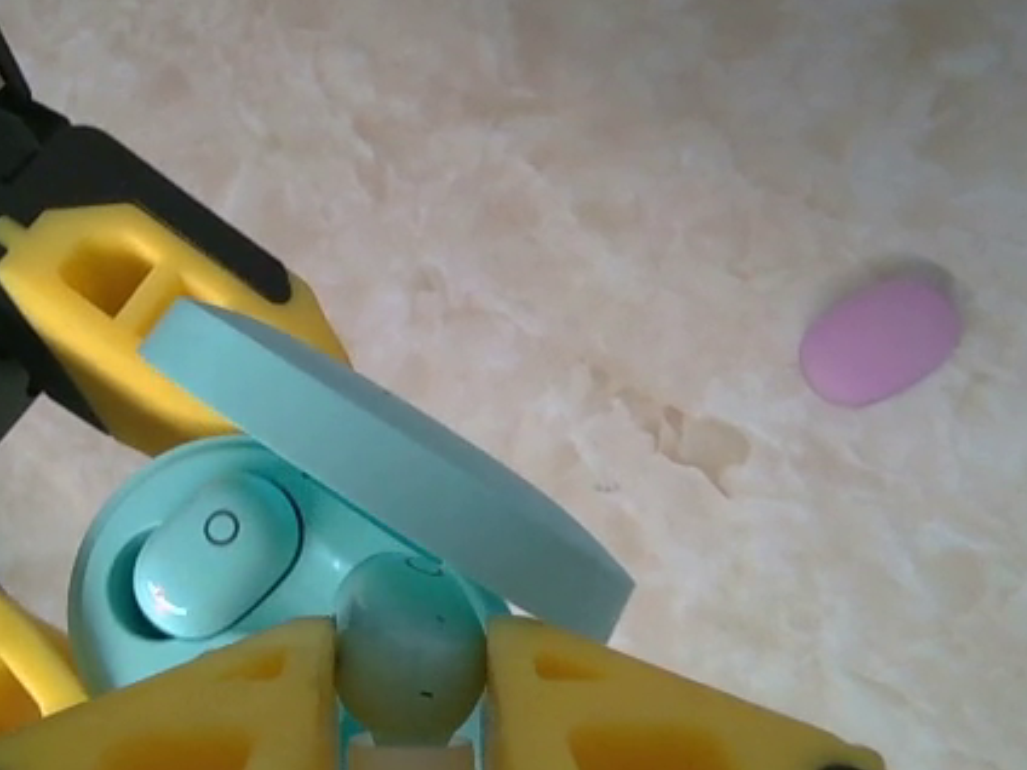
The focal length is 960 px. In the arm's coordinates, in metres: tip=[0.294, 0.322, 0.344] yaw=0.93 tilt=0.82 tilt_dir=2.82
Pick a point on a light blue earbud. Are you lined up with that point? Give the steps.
Light blue earbud: at (410, 633)
Where the gripper would land, going straight down: (413, 665)
Gap right in the picture: about 0.002 m
Gap up in the picture: about 0.003 m
Picture right, in the arm's axes = (cos(yaw), sin(yaw)) = (cos(0.93), sin(0.93)) = (0.598, 0.802)
Picture up, in the arm's axes = (-sin(yaw), cos(yaw)) = (-0.802, 0.598)
Move = gap right * picture right + gap up * picture up = 0.002 * (0.598, 0.802) + 0.003 * (-0.802, 0.598) = (-0.001, 0.003) m
Target = tip + move = (0.294, 0.322) + (-0.001, 0.003) = (0.293, 0.325) m
Distance to move = sqrt((-0.001)^2 + 0.003^2) = 0.003 m
Lined up (within 0.02 m)? 0.003 < 0.02, so yes
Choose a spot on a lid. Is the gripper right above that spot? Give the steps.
Lid: at (388, 458)
Where the gripper would land, going straight down: (413, 665)
Gap right in the picture: about -0.001 m
Gap up in the picture: about 0.019 m
Picture right, in the arm's axes = (cos(yaw), sin(yaw)) = (cos(0.93), sin(0.93)) = (0.598, 0.802)
Picture up, in the arm's axes = (-sin(yaw), cos(yaw)) = (-0.802, 0.598)
Move = gap right * picture right + gap up * picture up = -0.001 * (0.598, 0.802) + 0.019 * (-0.802, 0.598) = (-0.016, 0.011) m
Target = tip + move = (0.294, 0.322) + (-0.016, 0.011) = (0.278, 0.333) m
Distance to move = sqrt((-0.016)^2 + 0.011^2) = 0.019 m
Lined up (within 0.02 m)? 0.019 < 0.02, so yes
